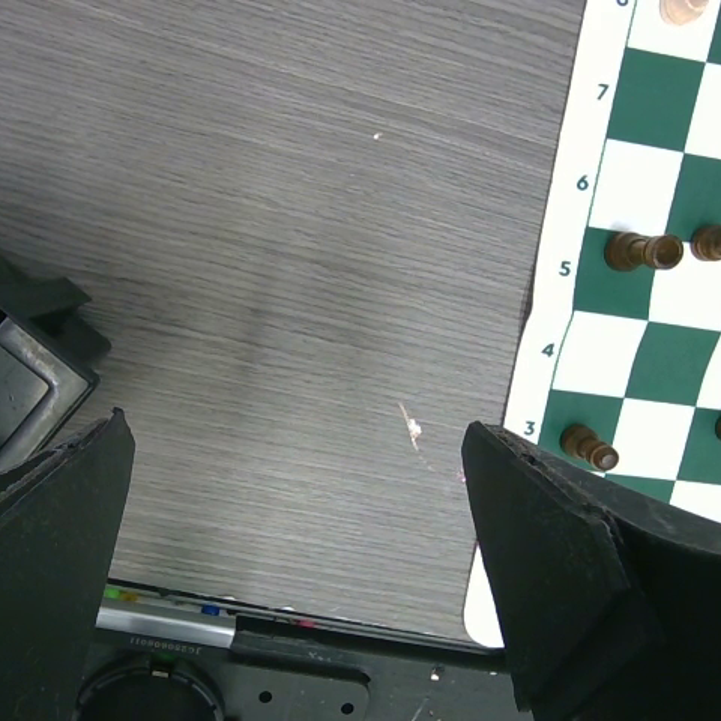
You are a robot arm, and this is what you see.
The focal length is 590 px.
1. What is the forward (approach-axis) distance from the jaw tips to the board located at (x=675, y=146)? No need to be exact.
15 cm.
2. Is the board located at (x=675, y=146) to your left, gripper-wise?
Nope.
